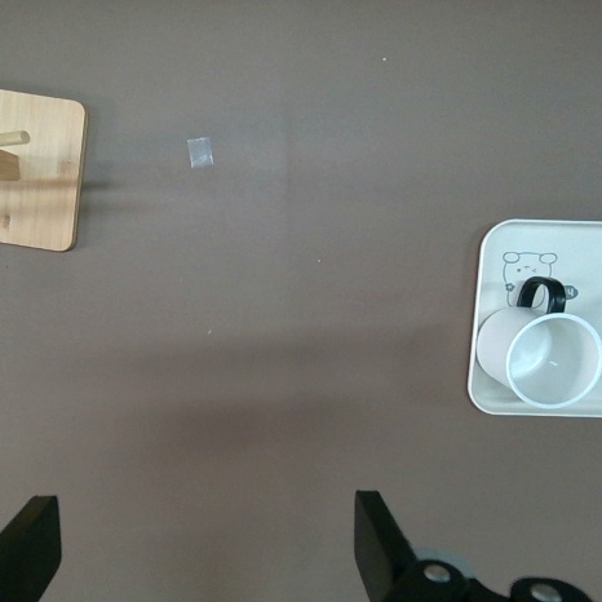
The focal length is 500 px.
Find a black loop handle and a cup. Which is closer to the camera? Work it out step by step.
Black loop handle: pixel (554, 287), depth ≈ 49.6 cm
Cup: pixel (545, 355), depth ≈ 56.6 cm
Depths: 49.6 < 56.6
Answer: black loop handle
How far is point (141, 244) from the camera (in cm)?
55.4
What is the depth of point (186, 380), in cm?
57.6
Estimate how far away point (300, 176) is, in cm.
54.1
